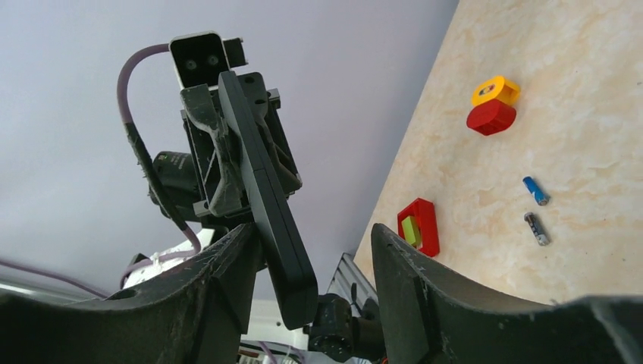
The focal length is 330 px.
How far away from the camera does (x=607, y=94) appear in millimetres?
351

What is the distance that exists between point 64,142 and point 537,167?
2.810 ft

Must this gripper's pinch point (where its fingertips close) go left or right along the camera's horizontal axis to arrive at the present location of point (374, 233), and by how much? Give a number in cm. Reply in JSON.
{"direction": "right", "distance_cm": 2.6}

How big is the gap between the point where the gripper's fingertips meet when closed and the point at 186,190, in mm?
203

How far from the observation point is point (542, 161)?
1.309ft

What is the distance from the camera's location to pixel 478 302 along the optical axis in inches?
2.50

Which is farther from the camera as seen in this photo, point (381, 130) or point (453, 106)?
point (381, 130)

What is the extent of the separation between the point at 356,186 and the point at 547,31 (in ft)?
1.624

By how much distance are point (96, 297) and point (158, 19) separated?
2.079 feet

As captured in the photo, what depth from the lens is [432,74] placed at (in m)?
0.743

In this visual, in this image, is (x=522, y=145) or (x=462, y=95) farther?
(x=462, y=95)

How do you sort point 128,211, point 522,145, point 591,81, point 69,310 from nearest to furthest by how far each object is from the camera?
point 69,310
point 591,81
point 522,145
point 128,211

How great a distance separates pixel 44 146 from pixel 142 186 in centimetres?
20.4

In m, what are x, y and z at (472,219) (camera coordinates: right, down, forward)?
(0.219, 0.051, 0.477)

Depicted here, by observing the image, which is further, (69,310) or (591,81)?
(591,81)

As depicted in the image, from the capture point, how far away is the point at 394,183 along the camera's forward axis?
73.5 centimetres

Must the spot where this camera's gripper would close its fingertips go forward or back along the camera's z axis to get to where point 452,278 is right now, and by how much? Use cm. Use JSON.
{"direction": "back", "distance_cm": 6.4}

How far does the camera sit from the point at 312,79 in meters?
0.764

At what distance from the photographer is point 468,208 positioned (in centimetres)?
49.2

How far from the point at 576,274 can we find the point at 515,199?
0.119 m

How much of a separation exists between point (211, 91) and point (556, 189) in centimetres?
37.9

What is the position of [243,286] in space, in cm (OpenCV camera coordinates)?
(-2.8, 3.6, 11.7)

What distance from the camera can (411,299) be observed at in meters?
0.084

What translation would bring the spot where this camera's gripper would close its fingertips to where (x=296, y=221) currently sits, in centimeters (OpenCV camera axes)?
(-5.8, 7.1, 67.1)

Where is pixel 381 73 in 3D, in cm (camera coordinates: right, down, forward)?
(14.6, -26.8, 79.5)

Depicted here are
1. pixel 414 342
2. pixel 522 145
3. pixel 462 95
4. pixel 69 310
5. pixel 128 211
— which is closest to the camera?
pixel 69 310

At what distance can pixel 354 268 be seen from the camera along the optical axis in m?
0.773
